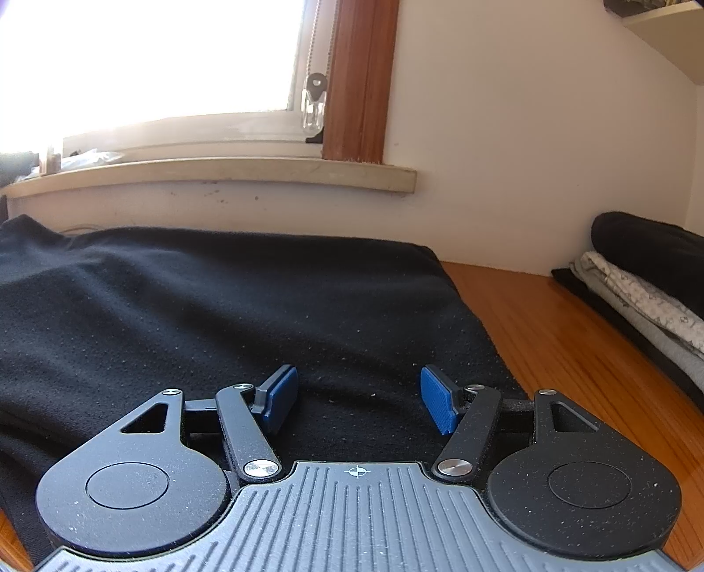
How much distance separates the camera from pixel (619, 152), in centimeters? 38 cm
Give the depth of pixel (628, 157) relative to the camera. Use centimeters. 38 cm
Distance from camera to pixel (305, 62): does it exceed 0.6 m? no
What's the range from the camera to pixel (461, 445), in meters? 0.06 m
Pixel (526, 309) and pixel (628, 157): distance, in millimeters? 367 mm
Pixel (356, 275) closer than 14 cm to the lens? no
